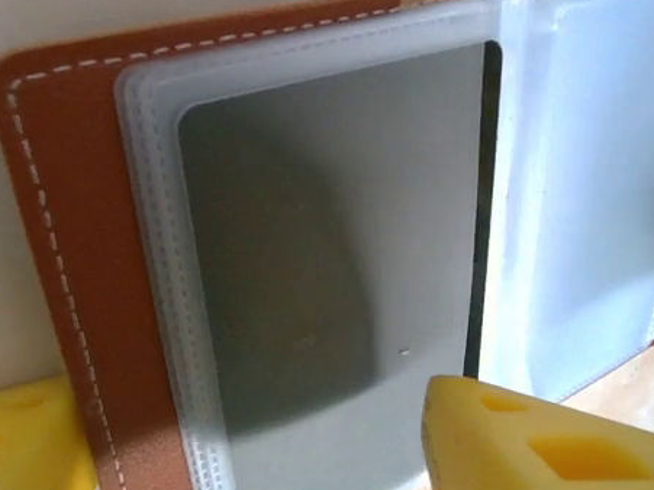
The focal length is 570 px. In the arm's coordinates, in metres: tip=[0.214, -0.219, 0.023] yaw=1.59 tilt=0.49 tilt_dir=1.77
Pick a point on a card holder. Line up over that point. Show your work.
Card holder: pixel (580, 150)
Spot straight below the gripper: (265, 400)
Offset right in the image: about 0.070 m
Offset up in the image: about 0.034 m
Image right, in the arm's axes = (cos(yaw), sin(yaw)) = (cos(1.59), sin(1.59)) = (-0.019, 1.000)
Image up, in the arm's axes = (-sin(yaw), cos(yaw)) = (-1.000, -0.019)
Move = offset right * image right + offset up * image up = 0.070 * (-0.019, 1.000) + 0.034 * (-1.000, -0.019) = (-0.035, 0.069) m
Goal = tip + move = (0.214, -0.219) + (-0.035, 0.069) = (0.179, -0.150) m
Distance to move = sqrt((-0.035)^2 + 0.069^2) = 0.077 m
Already lined up (within 0.02 m)? 0.077 >= 0.02, so no
